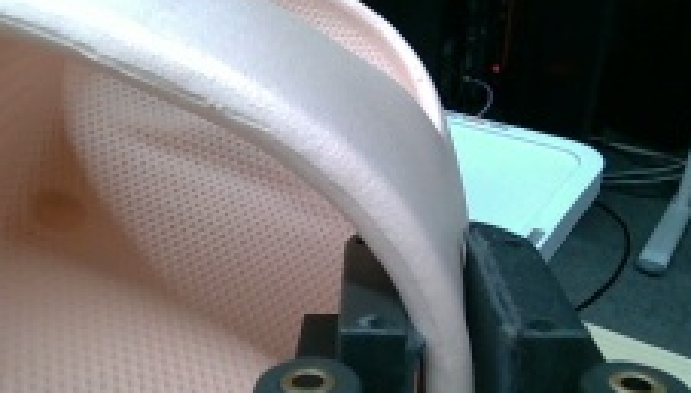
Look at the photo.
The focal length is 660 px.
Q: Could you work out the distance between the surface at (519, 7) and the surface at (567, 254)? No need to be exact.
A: The surface at (519, 7) and the surface at (567, 254) are 0.7 m apart.
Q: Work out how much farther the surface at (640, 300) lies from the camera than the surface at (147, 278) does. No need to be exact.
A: Seen from the camera, the surface at (640, 300) lies further off than the surface at (147, 278) by about 1.4 m.
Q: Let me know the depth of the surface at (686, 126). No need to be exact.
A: The camera is separated from the surface at (686, 126) by 2.0 m.
